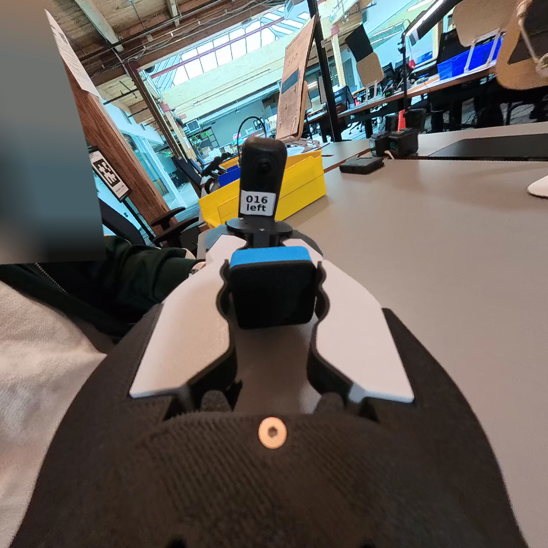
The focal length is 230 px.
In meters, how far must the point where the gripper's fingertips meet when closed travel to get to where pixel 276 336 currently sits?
0.139

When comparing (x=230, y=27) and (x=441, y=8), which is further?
(x=230, y=27)

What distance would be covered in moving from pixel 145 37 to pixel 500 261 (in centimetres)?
665.3

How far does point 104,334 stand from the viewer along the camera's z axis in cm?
31.5

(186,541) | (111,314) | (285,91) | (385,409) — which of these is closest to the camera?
(186,541)

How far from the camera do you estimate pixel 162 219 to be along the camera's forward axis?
1420 millimetres

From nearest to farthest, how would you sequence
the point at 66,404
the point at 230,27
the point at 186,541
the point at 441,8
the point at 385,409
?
the point at 186,541, the point at 385,409, the point at 66,404, the point at 441,8, the point at 230,27

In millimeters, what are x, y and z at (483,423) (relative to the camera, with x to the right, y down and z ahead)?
(127, 91, 140)

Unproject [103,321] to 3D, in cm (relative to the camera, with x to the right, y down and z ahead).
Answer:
(-21.7, 6.1, 29.3)

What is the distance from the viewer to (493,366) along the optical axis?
0.162 metres

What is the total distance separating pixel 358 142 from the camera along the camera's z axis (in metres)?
0.952

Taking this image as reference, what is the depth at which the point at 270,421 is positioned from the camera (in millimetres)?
53

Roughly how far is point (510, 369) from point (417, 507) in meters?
0.180

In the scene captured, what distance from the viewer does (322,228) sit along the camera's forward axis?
1.445 feet

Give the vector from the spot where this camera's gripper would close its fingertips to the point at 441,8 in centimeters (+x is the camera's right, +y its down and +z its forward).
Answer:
(108.0, -170.1, 133.5)

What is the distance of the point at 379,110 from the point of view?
2.266 metres

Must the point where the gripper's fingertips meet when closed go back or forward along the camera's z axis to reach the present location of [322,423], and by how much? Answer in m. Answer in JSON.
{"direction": "back", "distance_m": 0.093}

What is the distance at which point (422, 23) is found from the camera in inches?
61.14

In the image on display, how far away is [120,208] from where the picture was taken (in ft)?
14.453

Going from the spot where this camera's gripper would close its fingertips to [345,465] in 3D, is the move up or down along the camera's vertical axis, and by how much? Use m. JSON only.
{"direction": "down", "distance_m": 0.045}

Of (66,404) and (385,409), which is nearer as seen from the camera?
(385,409)

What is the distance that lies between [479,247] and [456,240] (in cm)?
2.6

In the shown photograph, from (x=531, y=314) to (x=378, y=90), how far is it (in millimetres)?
3491

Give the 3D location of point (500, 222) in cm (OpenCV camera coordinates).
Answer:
(27.0, -6.1, 27.4)

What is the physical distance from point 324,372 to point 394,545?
1.44 inches

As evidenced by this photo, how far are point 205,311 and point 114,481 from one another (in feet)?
0.170
